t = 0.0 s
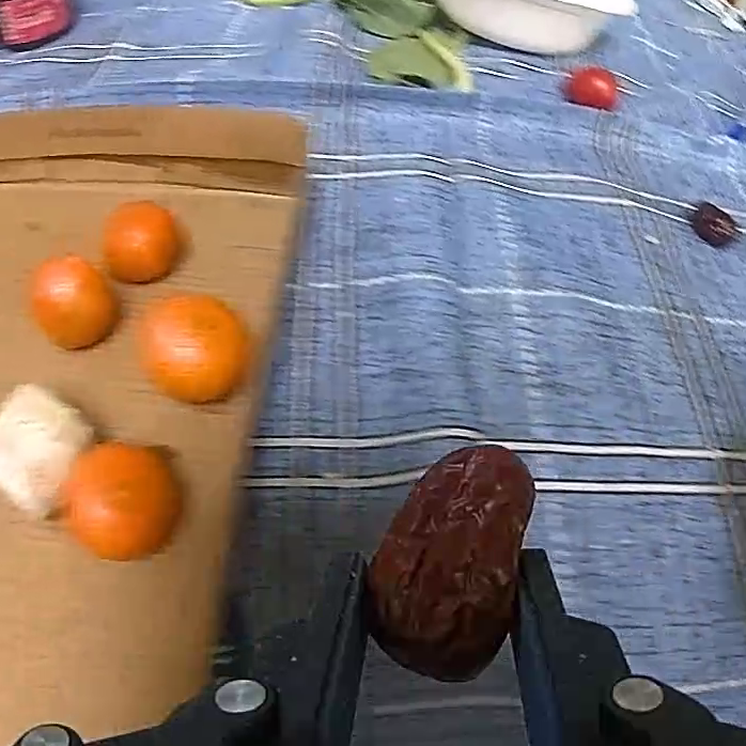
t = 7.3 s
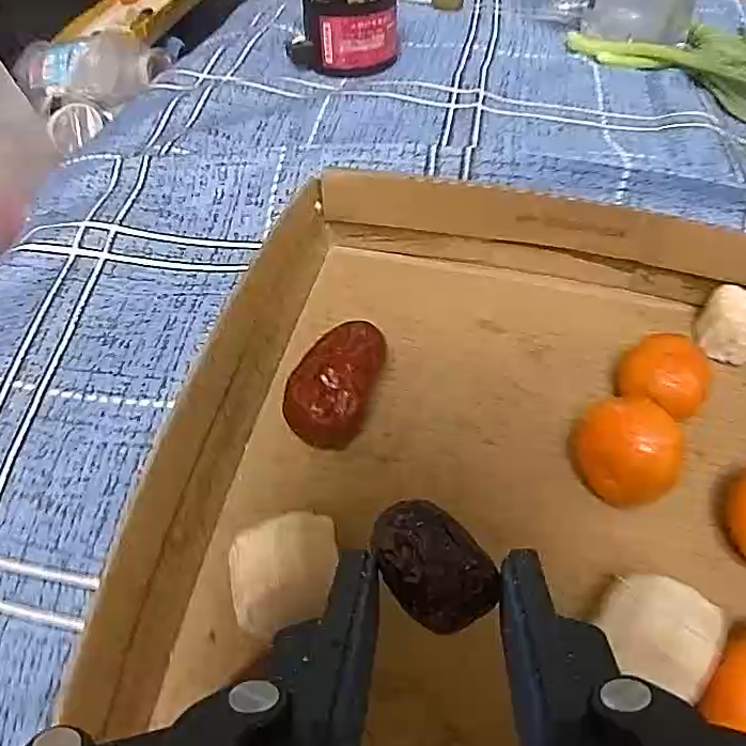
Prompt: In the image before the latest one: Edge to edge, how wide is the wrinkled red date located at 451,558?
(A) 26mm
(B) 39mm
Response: (A) 26mm

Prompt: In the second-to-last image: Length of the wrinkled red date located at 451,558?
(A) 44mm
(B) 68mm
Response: (A) 44mm

